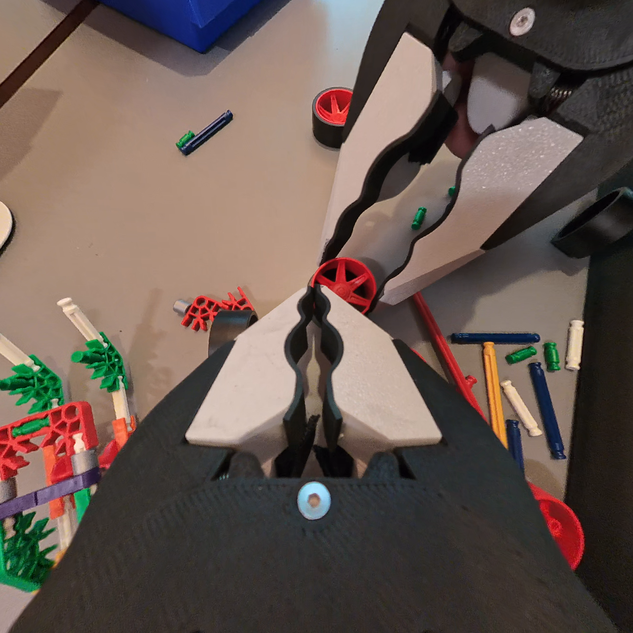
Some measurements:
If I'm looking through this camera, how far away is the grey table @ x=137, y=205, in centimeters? 20.7 cm.
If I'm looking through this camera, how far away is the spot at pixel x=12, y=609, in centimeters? 13.9 cm.
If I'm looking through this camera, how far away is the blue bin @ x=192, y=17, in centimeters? 21.9 cm.
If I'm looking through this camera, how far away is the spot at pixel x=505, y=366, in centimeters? 17.3 cm.
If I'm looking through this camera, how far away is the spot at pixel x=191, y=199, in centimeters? 20.8 cm.
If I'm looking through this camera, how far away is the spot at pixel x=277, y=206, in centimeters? 20.7 cm.
